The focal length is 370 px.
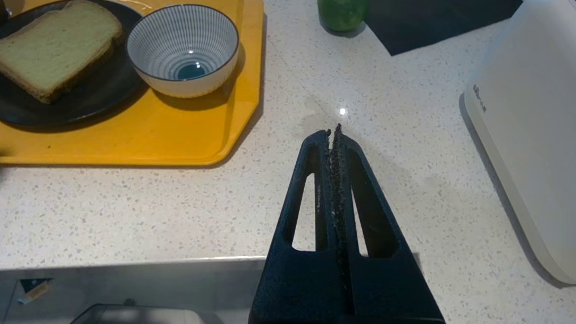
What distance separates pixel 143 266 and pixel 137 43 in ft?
0.758

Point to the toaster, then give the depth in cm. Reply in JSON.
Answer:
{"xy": [564, 128], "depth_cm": 27.5}

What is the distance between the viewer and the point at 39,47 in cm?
42.0

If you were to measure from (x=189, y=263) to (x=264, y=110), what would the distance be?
0.184 meters

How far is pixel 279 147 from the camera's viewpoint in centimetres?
39.0

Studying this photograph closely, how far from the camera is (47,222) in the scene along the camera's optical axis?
1.122 feet

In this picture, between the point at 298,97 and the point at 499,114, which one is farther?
the point at 298,97

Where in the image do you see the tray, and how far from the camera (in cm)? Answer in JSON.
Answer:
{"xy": [100, 139], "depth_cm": 38.7}

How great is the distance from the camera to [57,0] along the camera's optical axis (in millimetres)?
495

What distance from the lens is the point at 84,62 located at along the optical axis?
41.1cm

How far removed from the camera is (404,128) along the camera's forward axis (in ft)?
1.337

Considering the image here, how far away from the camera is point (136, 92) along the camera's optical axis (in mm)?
413

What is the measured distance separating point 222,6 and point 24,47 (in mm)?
243

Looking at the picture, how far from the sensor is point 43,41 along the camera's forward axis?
1.393ft

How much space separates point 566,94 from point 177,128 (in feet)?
1.168

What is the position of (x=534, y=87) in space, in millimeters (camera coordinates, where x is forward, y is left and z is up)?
(300, -208, 63)

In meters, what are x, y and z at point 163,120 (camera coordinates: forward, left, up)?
(0.402, 0.137, 0.046)

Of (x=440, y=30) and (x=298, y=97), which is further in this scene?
(x=440, y=30)
